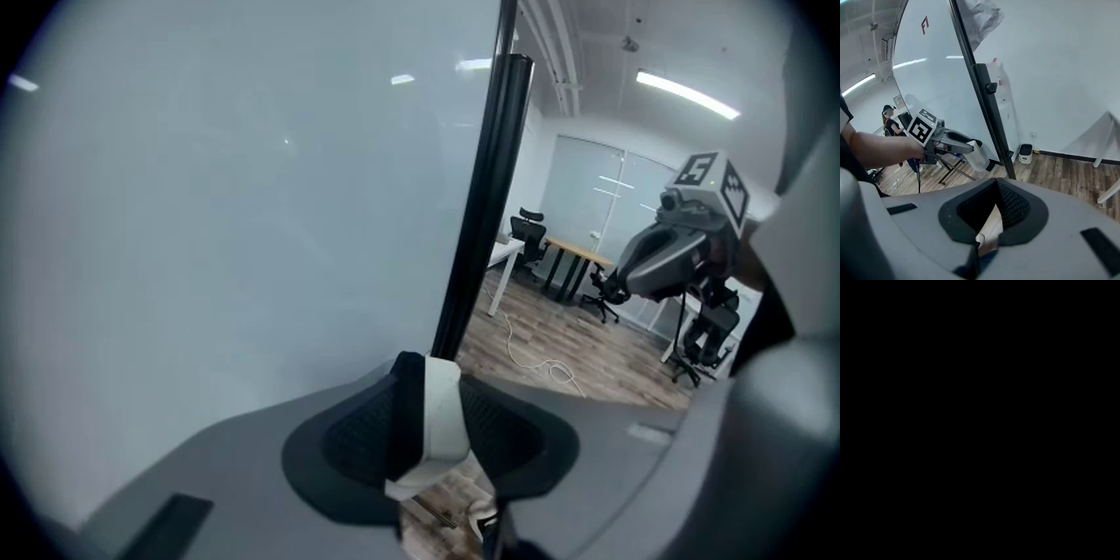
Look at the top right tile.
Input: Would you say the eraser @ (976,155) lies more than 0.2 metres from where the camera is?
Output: yep
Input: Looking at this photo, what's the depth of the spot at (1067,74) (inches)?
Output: 18.4
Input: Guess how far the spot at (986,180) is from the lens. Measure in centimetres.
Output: 10.0
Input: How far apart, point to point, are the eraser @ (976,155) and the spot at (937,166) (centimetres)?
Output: 192.9
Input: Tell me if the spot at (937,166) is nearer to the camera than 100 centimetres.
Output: nope
